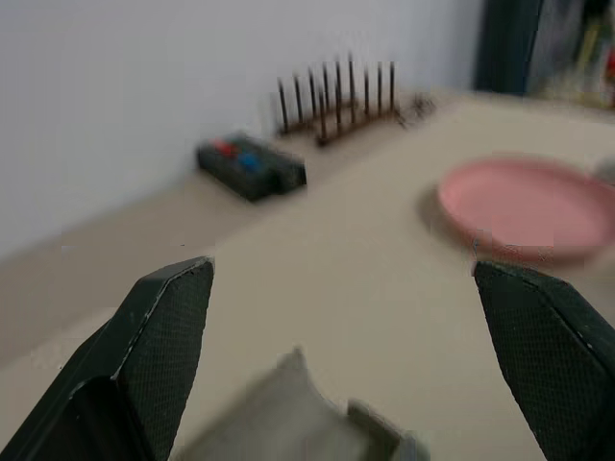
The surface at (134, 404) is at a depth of 2.4 inches.
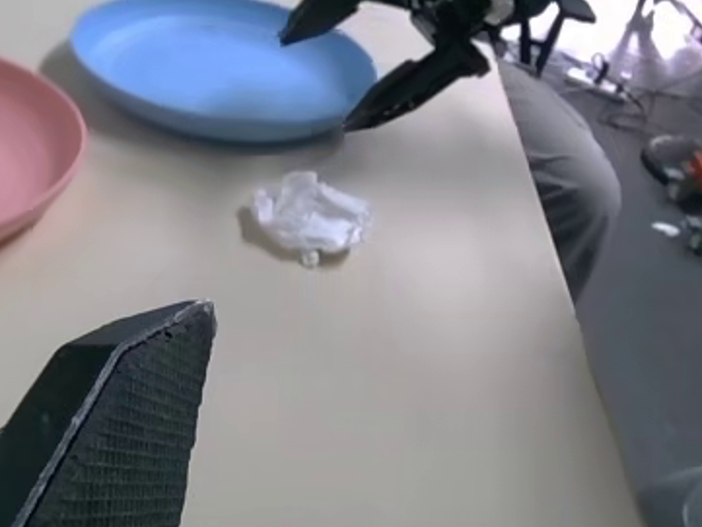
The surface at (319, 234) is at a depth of 14.9 inches.
